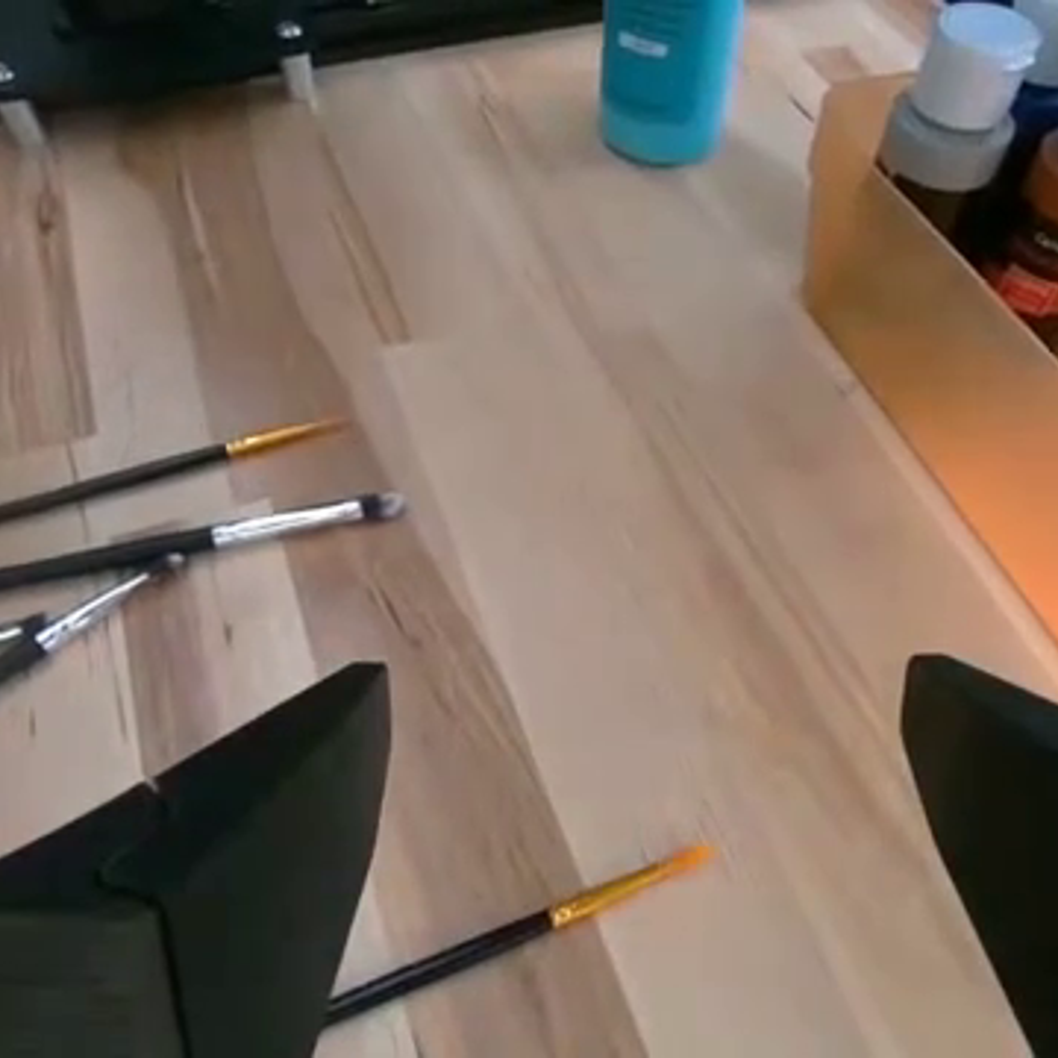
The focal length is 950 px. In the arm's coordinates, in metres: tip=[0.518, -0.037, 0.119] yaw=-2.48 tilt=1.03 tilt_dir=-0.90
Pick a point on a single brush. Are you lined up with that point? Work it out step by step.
Single brush: pixel (509, 938)
Where the gripper would land if lowered straight down: (635, 966)
Error right in the image ≈ -0.026 m
Error up in the image ≈ 0.005 m
Image right, in the arm's axes = (cos(yaw), sin(yaw)) = (cos(-2.48), sin(-2.48)) = (-0.789, -0.614)
Image up, in the arm's axes = (-sin(yaw), cos(yaw)) = (0.614, -0.789)
Move = error right × image right + error up × image up = -0.026 × (-0.789, -0.614) + 0.005 × (0.614, -0.789) = (0.024, 0.012) m
Goal = tip + move = (0.518, -0.037) + (0.024, 0.012) = (0.542, -0.025) m
Distance to move = √(0.024² + 0.012²) = 0.027 m
Lined up (within 0.02 m)? 0.027 ≥ 0.02, so no
